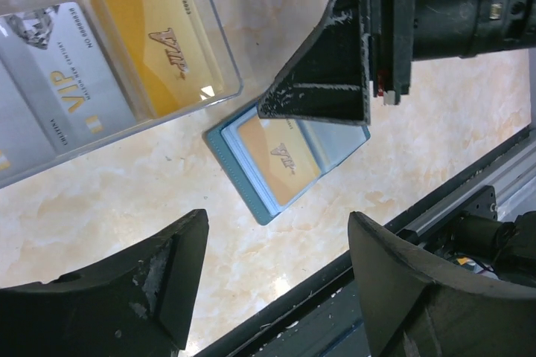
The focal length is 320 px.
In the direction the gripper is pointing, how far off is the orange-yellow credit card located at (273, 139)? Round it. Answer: Close to 13 centimeters.
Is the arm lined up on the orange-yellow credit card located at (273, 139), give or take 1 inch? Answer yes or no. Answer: No
